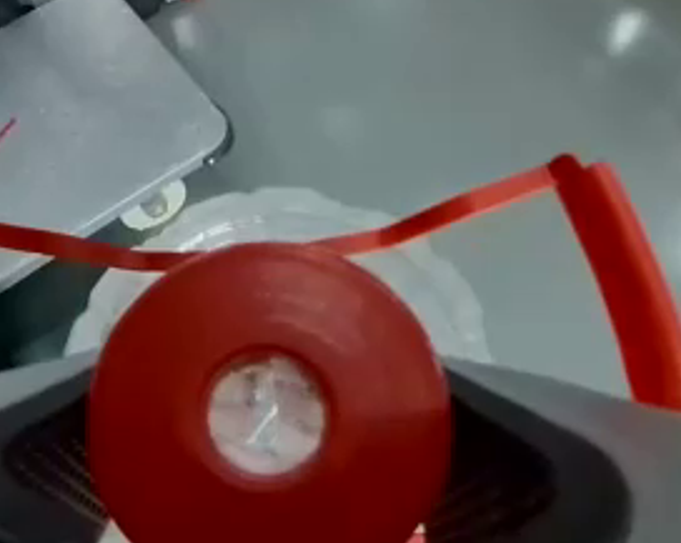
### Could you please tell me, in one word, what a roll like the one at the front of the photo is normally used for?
Taping

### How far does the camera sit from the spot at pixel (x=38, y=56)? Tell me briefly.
Depth: 509mm.

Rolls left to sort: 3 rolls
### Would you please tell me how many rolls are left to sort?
There are 3 rolls left to sort.

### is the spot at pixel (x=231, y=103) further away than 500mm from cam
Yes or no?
Yes.

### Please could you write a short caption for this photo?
A red roll of tape is seen close up above a white scalloped plate on a grey surface.

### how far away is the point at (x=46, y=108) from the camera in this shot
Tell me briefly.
Approximately 479mm.

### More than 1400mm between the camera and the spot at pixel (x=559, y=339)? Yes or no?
No.

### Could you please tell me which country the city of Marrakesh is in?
It is in Morocco.

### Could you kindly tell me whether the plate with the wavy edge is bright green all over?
The plate with the wavy edge is actually white, not green.

